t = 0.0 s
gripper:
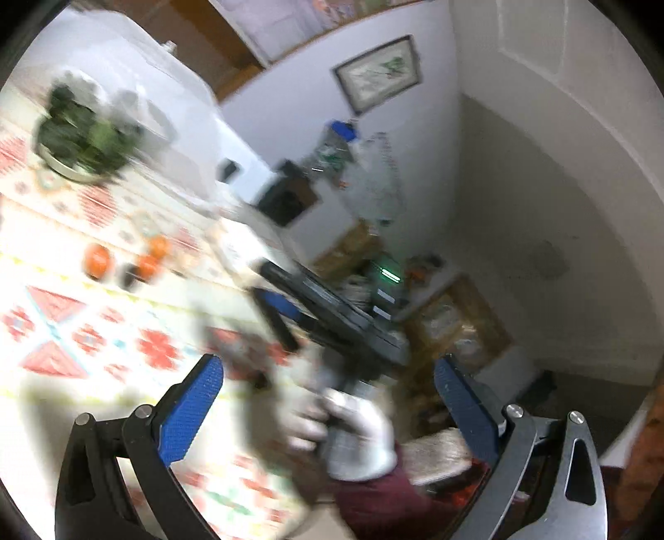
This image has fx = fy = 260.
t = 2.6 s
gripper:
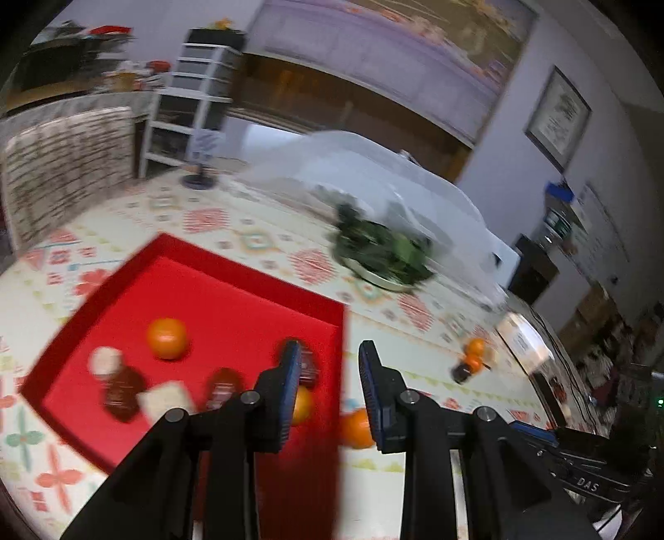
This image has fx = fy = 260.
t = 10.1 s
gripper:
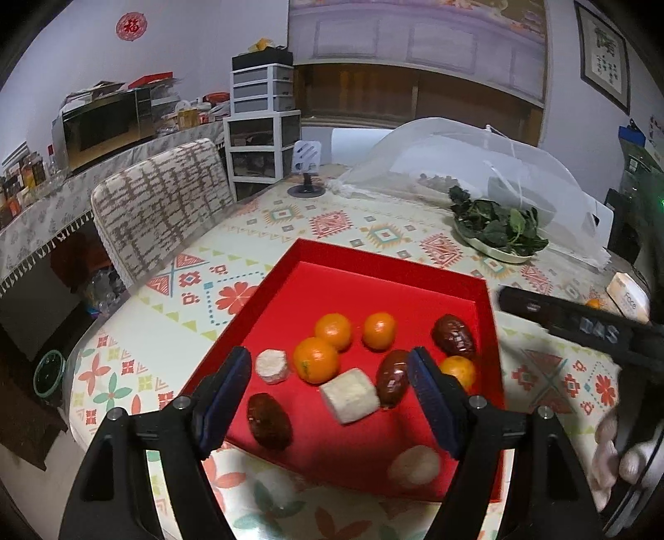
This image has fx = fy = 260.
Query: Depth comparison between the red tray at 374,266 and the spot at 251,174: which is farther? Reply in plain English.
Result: Measured from the camera, the farther of the red tray at 374,266 and the spot at 251,174 is the spot at 251,174.
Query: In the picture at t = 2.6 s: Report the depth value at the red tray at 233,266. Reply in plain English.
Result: The camera depth at the red tray at 233,266 is 0.26 m.
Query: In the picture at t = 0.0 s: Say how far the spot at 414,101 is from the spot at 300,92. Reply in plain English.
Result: The distance from the spot at 414,101 to the spot at 300,92 is 1.10 m.
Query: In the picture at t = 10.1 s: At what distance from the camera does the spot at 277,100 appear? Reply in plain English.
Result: Along the camera's viewing axis, the spot at 277,100 is 1.13 m out.
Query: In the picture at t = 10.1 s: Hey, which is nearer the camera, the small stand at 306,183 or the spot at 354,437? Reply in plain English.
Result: The nearer to the camera, of the small stand at 306,183 and the spot at 354,437, is the spot at 354,437.
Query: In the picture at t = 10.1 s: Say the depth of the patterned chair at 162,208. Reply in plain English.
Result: The patterned chair at 162,208 is at a depth of 0.47 m.
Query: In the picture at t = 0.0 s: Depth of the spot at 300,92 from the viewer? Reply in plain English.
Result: The spot at 300,92 is at a depth of 1.27 m.
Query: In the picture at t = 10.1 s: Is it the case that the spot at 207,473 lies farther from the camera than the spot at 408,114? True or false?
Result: false
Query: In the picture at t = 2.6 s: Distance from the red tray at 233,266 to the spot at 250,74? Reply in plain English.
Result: The red tray at 233,266 lies at a distance from the spot at 250,74 of about 1.65 m.
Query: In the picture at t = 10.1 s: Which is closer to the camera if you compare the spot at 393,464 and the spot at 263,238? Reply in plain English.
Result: Of the two, the spot at 393,464 and the spot at 263,238, the one nearest the camera is the spot at 393,464.
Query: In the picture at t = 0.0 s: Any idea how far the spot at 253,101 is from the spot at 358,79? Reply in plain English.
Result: Going straight from the spot at 253,101 to the spot at 358,79 covers 0.76 m.
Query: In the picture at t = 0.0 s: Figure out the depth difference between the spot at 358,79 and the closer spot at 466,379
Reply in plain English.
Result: The front-to-back separation from the spot at 466,379 back to the spot at 358,79 is 1.27 m.
